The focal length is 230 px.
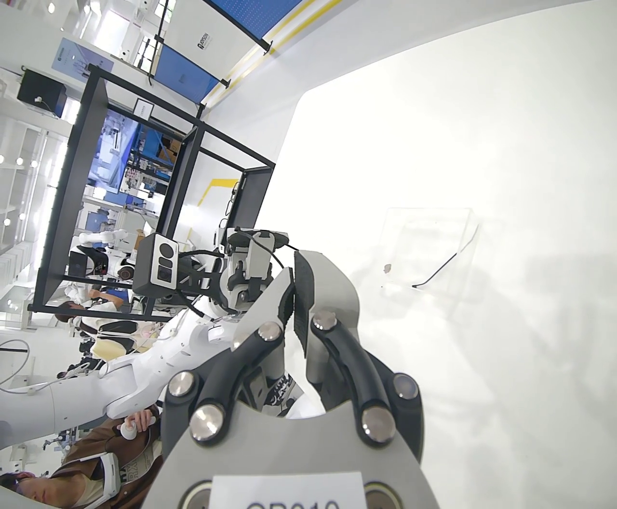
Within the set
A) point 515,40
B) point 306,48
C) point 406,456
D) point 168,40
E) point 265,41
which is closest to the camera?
point 406,456

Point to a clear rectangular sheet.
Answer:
(424, 217)

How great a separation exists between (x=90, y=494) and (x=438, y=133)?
1.32m

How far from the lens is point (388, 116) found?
386 millimetres

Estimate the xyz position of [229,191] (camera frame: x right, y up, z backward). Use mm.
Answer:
(-917, 818, -2932)

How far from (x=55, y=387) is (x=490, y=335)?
65.0cm

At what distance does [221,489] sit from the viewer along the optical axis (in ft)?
0.15

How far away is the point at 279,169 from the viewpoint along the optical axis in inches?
24.51

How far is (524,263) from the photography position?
209mm

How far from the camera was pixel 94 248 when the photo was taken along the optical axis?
2.07 meters

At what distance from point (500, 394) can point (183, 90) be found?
6416 mm

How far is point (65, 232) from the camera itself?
796 mm

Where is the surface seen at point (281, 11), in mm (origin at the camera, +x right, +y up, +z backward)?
(-254, 3166, -2719)

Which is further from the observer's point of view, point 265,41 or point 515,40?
point 265,41

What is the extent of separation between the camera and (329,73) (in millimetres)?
1986

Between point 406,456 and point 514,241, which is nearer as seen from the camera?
point 406,456

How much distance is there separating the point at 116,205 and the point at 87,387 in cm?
487.9

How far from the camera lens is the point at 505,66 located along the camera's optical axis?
253 millimetres
